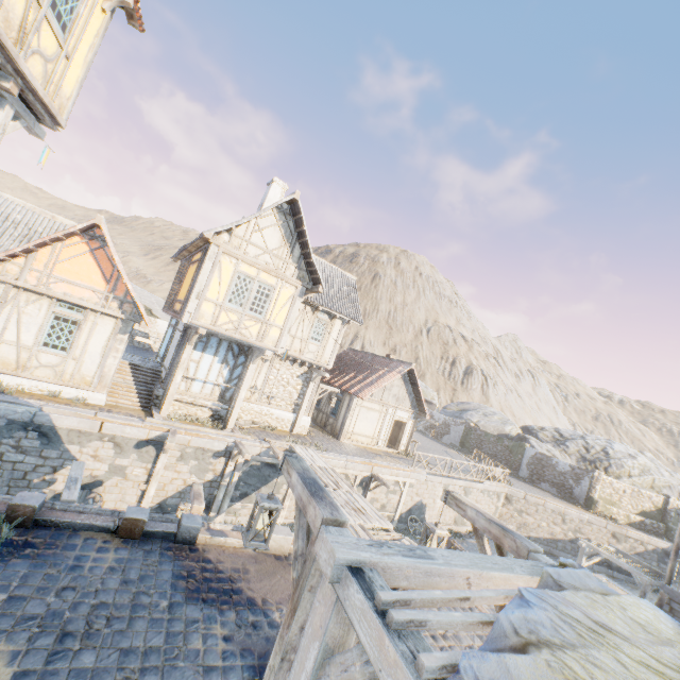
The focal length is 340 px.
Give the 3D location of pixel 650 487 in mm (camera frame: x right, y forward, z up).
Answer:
(30335, 33188, -14364)

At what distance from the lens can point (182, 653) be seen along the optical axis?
14.7 feet

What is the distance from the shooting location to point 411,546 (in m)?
2.82

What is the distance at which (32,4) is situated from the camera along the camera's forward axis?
199 inches

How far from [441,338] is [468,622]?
81.2 meters

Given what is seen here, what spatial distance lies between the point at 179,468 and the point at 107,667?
367 inches

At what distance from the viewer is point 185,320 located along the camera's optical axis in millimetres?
12266

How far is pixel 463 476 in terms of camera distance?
72.8 ft

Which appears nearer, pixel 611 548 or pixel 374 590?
pixel 374 590

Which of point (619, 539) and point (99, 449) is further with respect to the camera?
point (619, 539)

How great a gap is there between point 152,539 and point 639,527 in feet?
116

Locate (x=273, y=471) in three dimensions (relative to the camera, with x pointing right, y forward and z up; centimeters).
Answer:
(-289, 1477, -570)

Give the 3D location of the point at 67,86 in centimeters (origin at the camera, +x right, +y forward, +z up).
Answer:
(-526, 657, 489)

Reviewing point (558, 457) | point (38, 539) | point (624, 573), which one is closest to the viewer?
point (38, 539)

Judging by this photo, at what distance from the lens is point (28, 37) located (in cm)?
518

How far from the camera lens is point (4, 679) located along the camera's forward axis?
3.58m

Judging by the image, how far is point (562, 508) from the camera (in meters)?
24.5

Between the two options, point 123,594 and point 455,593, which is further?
point 123,594

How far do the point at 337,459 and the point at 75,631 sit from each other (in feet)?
41.8

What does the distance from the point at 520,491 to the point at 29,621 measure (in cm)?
2763

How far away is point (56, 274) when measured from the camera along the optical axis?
11.6 meters

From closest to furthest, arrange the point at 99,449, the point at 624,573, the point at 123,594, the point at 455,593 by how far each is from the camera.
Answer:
the point at 455,593
the point at 123,594
the point at 99,449
the point at 624,573

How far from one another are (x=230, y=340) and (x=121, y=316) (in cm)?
407
